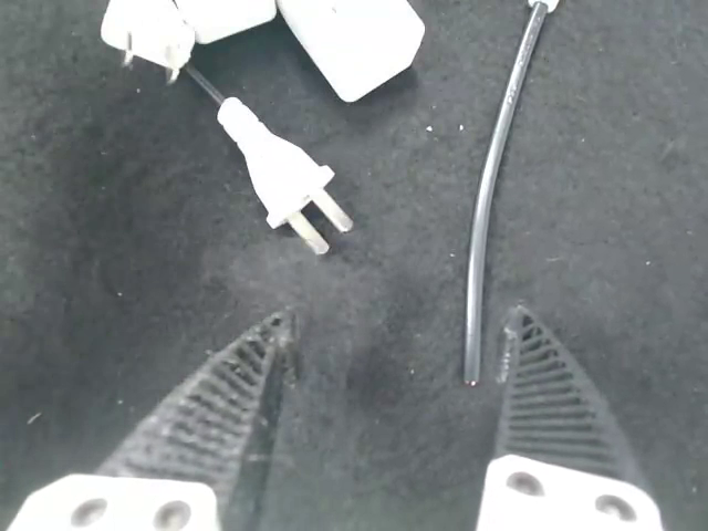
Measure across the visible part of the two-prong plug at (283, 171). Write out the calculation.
Actual size ≈ 2.0 cm
Endpoints: (253, 186), (311, 158)
Size in pixels = √((311 - 253)² + (186 - 158)²) = 64 px
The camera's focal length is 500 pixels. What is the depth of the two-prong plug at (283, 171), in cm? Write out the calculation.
Depth = focal length · actual size / size in pixels = 500 · 2.0 / 64 = 15.6 cm
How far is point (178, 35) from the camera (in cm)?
15.0
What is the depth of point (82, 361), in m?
0.152
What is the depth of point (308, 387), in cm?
15.3
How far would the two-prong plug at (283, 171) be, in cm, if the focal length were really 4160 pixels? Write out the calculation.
Depth = focal length · actual size / size in pixels = 4160 · 2.0 / 64 = 130.0 cm
